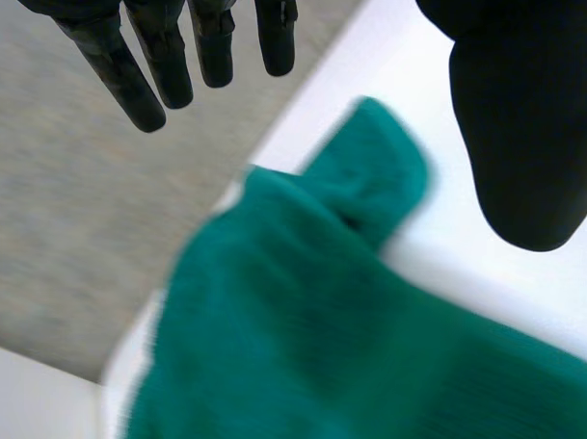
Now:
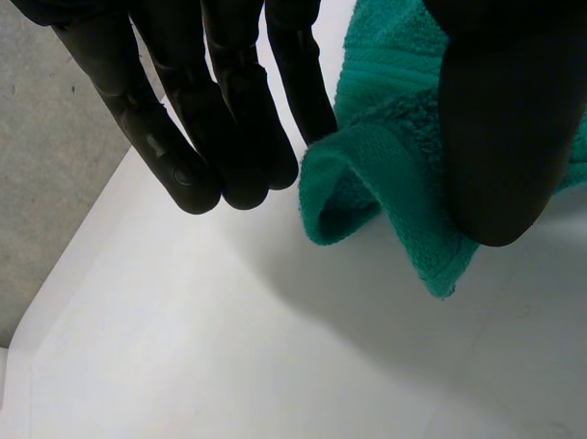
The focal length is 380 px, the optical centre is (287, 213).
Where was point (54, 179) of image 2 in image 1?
[155, 199]
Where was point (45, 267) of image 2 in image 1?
[135, 293]
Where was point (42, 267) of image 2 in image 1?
[132, 293]
